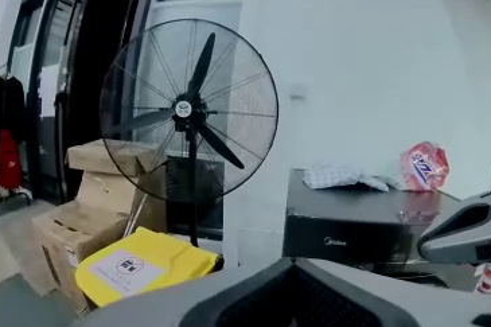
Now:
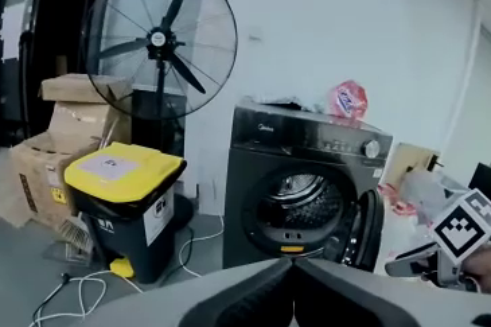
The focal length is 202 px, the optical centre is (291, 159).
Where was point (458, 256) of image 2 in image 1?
moved
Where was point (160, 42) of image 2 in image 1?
[186, 112]
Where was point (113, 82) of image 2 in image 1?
[142, 152]
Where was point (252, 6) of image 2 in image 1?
[290, 60]
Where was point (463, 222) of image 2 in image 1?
moved
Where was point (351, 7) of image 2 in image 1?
[399, 48]
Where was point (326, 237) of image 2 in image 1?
out of view
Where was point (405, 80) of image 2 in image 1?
[468, 122]
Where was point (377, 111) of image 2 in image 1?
hidden
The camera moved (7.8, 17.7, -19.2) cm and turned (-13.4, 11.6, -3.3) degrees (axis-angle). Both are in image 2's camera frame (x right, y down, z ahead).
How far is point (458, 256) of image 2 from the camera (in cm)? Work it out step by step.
Match in image 1: it moved, so can't triangulate
Estimated depth: about 20.6 cm
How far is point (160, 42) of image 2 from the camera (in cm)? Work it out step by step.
Match in image 1: (186, 112)
Lens distortion: too large to triangulate
Estimated depth: about 75.7 cm
